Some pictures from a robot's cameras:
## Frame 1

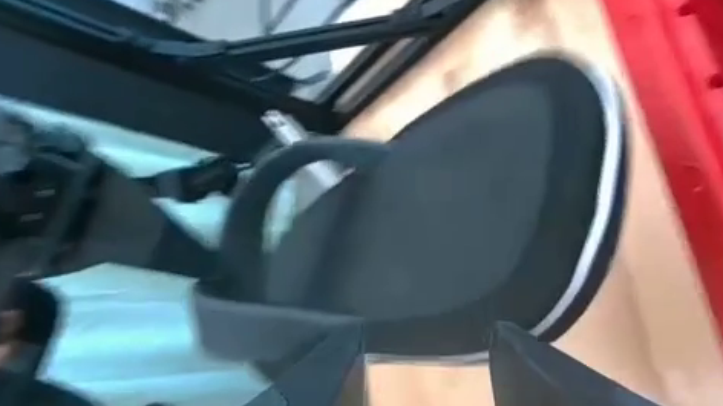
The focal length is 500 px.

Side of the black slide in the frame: right.
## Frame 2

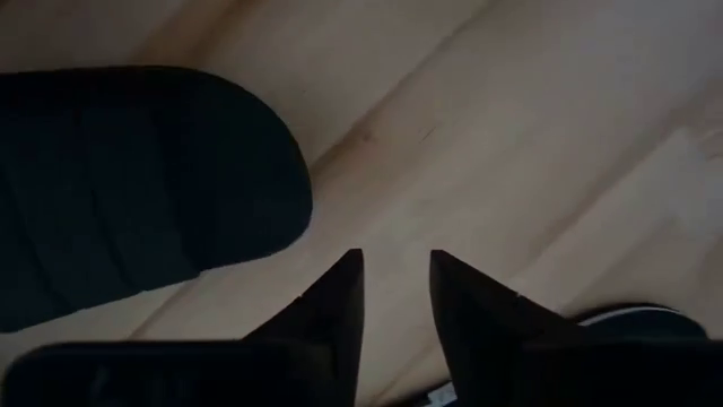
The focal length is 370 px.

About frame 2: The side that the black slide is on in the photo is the left.
